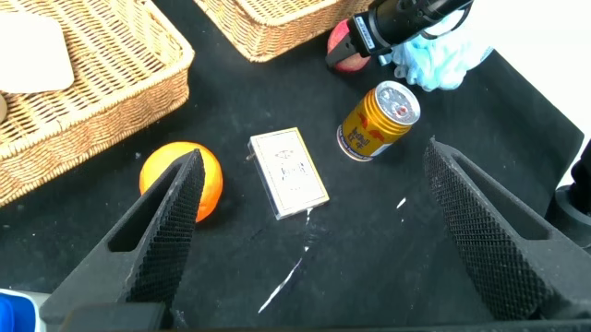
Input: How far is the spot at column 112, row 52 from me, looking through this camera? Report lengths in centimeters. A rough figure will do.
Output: 34 cm
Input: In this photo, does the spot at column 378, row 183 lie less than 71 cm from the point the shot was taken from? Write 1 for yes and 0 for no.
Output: 1
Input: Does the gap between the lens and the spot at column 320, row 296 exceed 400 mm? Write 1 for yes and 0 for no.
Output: 0
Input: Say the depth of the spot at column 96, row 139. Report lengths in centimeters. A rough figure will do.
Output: 28 cm
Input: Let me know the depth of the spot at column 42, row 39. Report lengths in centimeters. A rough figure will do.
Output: 29 cm
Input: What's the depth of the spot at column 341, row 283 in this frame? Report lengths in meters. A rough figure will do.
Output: 0.32 m
